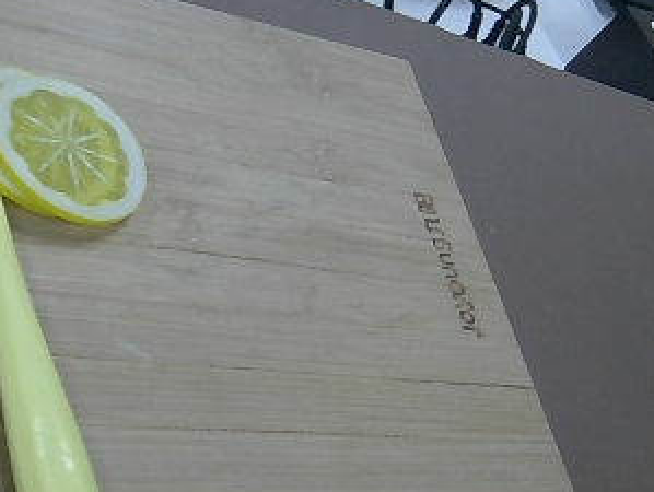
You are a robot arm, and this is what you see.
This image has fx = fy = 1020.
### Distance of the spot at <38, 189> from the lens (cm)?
Roughly 30.5 cm from the viewpoint.

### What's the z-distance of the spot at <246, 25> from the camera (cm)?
43.6 cm, roughly.

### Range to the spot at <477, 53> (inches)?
That's 21.3 in.

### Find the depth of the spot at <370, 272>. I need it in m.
0.391 m.

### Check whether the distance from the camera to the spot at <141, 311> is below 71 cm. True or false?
True

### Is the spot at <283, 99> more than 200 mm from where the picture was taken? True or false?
True

